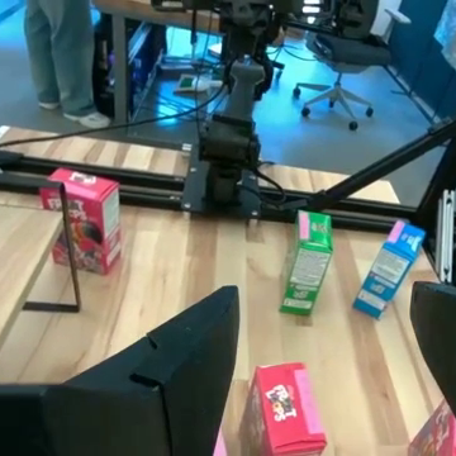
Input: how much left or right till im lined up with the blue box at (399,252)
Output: 13.2 centimetres right.
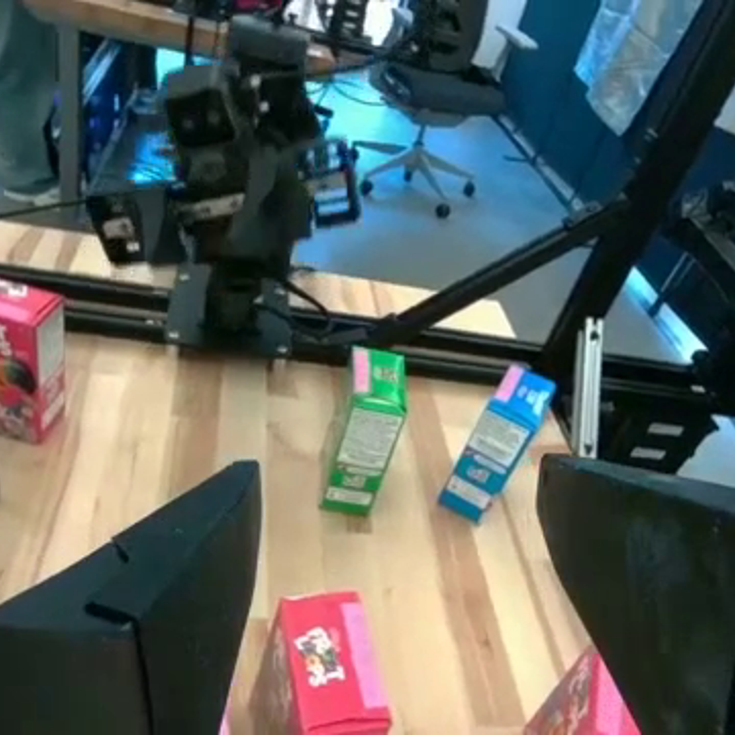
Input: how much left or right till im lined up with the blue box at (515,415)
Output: 12.9 centimetres right.
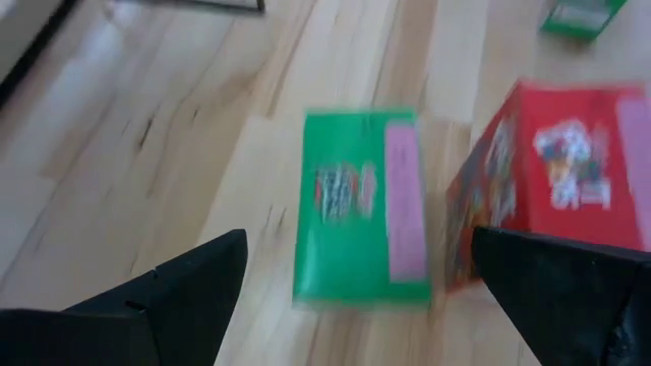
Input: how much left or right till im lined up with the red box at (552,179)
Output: 6.4 centimetres right.
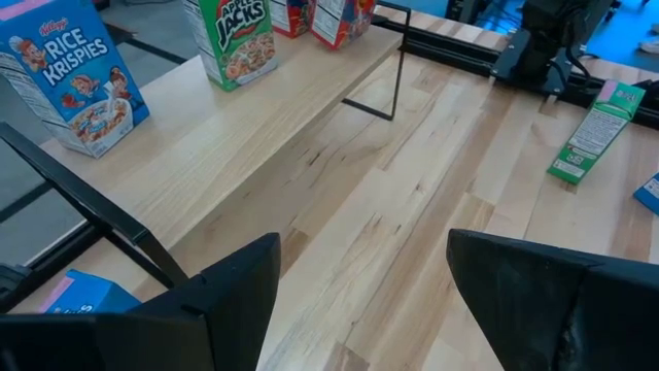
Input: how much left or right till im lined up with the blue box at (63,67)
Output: 21.6 centimetres left.
